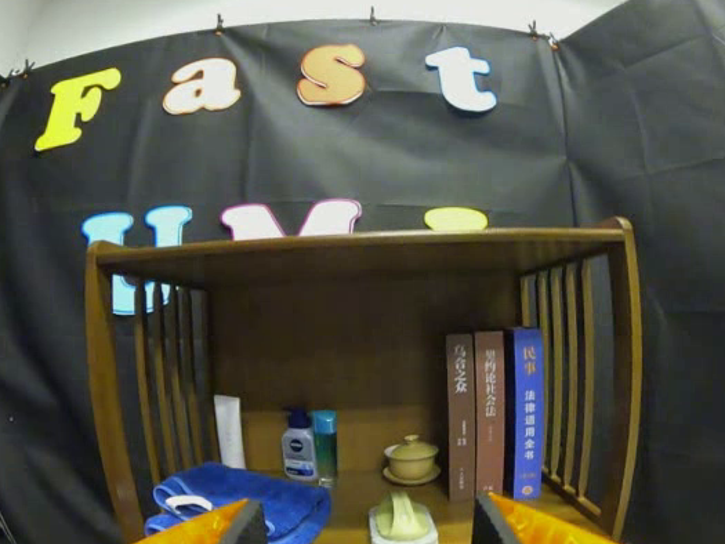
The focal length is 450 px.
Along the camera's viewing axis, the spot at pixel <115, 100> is 121.3 centimeters out.
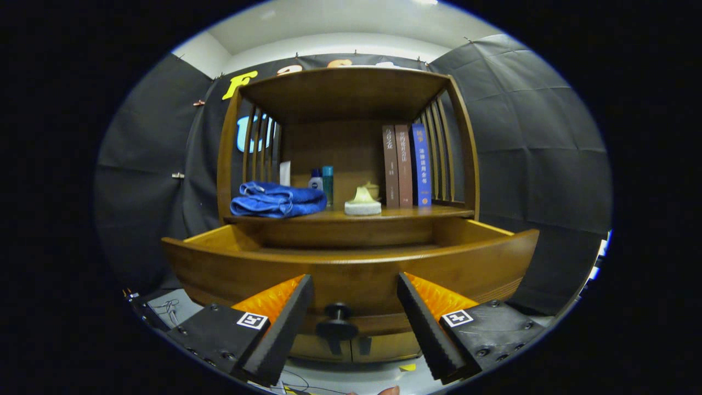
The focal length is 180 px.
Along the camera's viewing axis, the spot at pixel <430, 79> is 31.3 centimeters out.
